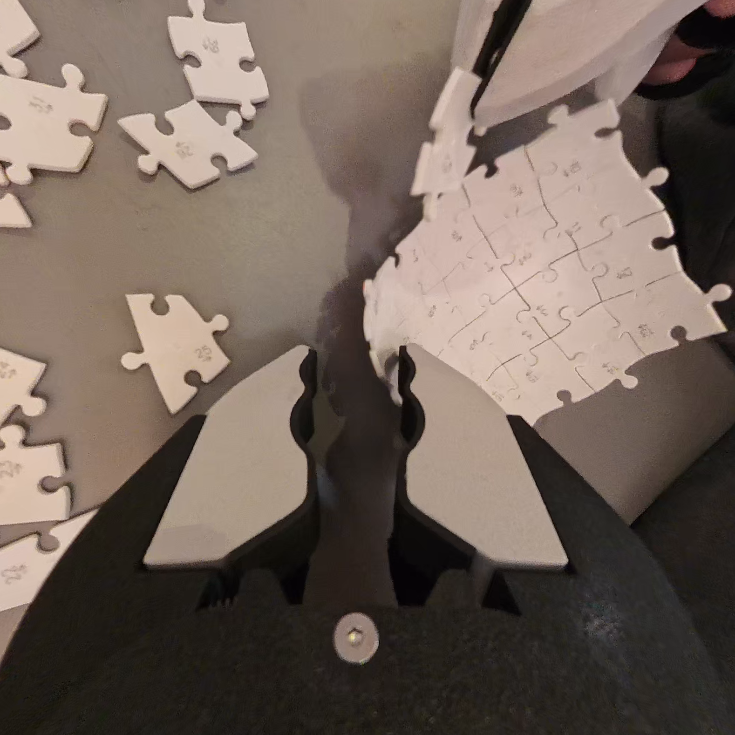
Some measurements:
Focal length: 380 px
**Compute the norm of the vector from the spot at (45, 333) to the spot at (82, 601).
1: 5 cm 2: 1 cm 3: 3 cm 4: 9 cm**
4

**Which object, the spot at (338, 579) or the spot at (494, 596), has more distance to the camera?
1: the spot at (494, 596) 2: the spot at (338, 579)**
2

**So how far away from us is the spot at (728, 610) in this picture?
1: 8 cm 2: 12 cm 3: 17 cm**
3

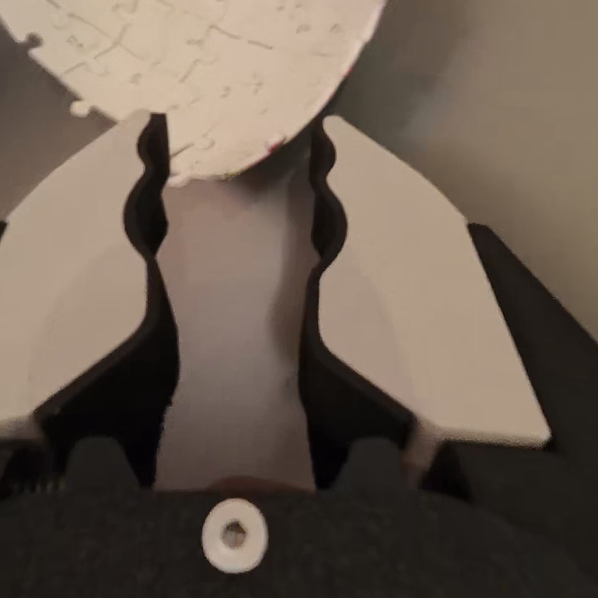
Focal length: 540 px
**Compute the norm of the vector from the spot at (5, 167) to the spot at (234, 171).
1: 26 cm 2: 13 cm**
2

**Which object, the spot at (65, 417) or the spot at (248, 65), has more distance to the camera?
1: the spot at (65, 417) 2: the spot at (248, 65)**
2

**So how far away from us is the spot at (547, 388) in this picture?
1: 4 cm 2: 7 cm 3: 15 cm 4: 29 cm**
2

